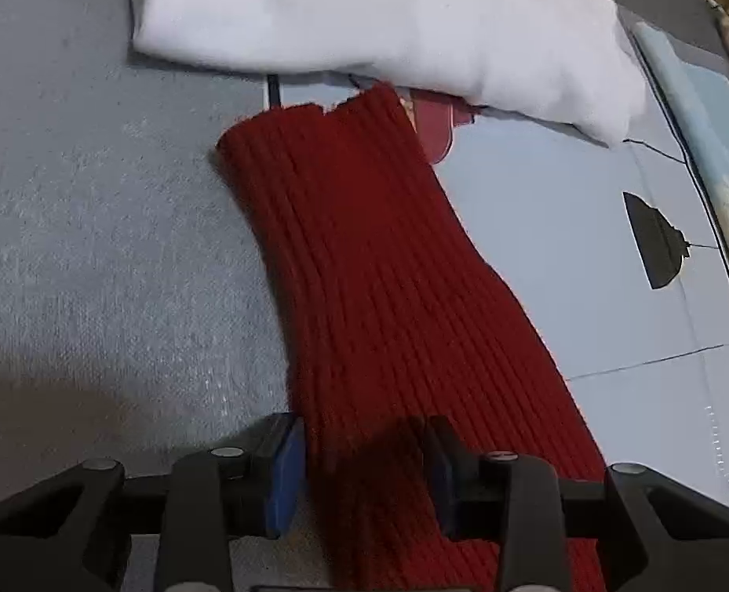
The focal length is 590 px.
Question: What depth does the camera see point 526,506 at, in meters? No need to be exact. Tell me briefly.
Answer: Point 526,506 appears at a camera distance of 0.08 meters.

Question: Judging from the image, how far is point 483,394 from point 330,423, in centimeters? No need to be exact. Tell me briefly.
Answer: The direct distance between point 483,394 and point 330,423 works out to 5 centimeters.

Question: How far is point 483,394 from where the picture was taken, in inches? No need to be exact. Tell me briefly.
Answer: In this image, the depth of point 483,394 is roughly 7 inches.

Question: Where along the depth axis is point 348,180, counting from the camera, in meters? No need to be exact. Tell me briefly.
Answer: Measured from the camera, point 348,180 is 0.19 meters away.

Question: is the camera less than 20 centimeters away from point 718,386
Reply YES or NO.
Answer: NO

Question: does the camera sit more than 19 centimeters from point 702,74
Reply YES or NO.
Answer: YES

